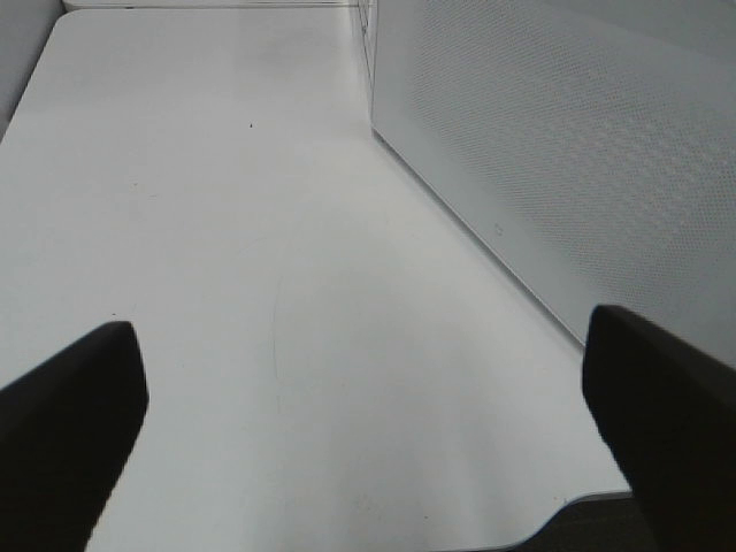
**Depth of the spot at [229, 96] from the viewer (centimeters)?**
59.7

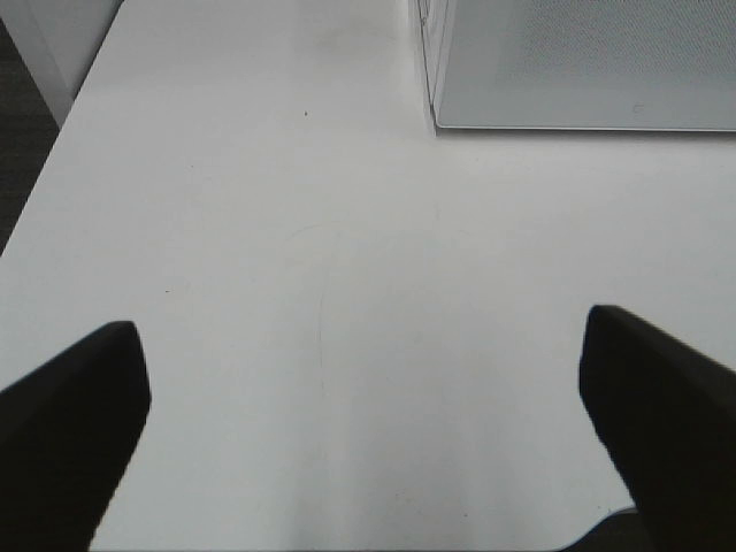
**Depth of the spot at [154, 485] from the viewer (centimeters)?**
34.3

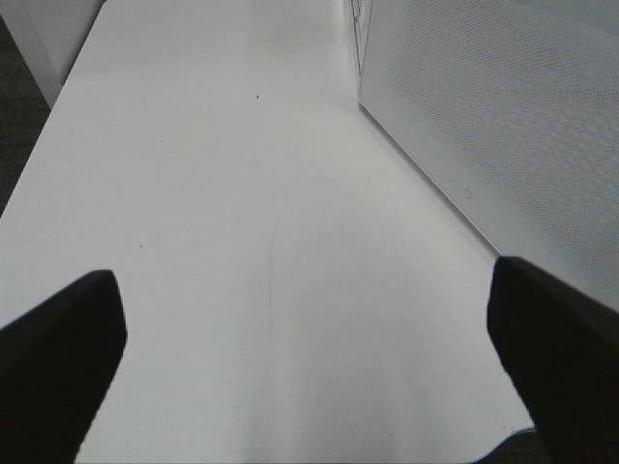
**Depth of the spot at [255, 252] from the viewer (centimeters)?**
42.6

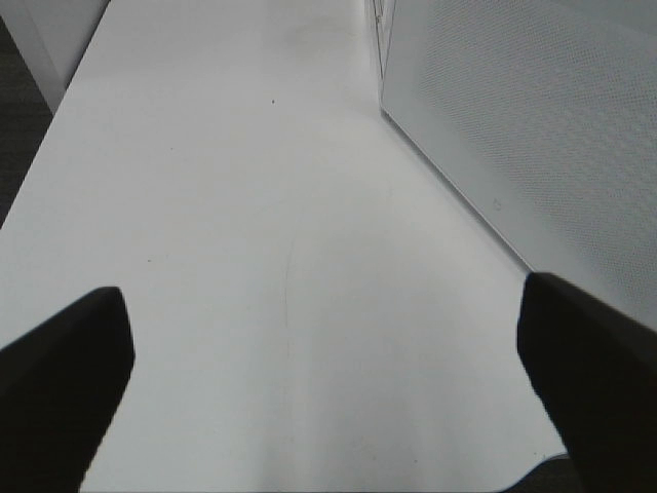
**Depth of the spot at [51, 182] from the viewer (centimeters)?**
48.3

